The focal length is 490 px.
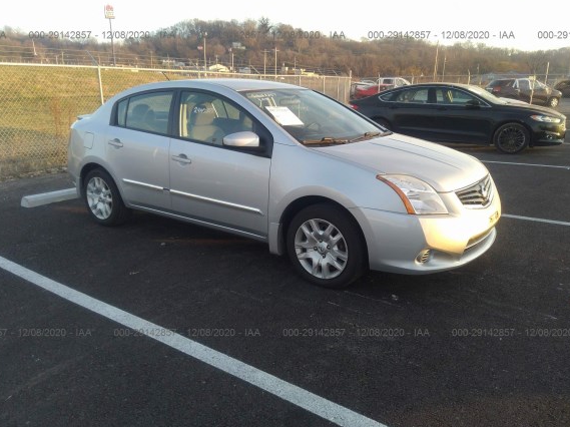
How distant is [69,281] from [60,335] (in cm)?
94

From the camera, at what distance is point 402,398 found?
265 cm

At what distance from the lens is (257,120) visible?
4253mm

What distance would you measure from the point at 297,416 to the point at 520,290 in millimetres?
2336

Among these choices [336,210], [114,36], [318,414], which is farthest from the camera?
[114,36]

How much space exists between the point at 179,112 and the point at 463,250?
2.90 m

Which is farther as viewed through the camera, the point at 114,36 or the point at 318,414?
the point at 114,36

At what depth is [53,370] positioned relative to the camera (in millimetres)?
2910

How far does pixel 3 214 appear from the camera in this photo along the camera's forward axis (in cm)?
607

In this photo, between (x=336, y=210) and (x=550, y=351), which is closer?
(x=550, y=351)

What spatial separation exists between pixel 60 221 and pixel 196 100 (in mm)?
2427

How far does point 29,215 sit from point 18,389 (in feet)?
12.6

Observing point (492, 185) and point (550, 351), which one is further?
point (492, 185)

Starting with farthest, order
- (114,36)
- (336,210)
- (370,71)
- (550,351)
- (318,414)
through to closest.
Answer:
(370,71) → (114,36) → (336,210) → (550,351) → (318,414)

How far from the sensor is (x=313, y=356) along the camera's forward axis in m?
3.05

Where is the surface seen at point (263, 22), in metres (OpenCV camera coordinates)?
(-2.27, -20.51, 52.53)

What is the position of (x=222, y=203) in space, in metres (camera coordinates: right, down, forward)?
(-0.56, -0.09, 4.42)

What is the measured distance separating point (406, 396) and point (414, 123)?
990 cm

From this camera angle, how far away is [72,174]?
5747 mm

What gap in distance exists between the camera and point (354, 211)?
3.69 metres

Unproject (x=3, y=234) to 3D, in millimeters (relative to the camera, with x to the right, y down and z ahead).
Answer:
(-3093, 225, 5335)

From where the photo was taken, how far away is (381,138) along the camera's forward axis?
4684 millimetres

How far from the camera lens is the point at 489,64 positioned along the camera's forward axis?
63.9 metres
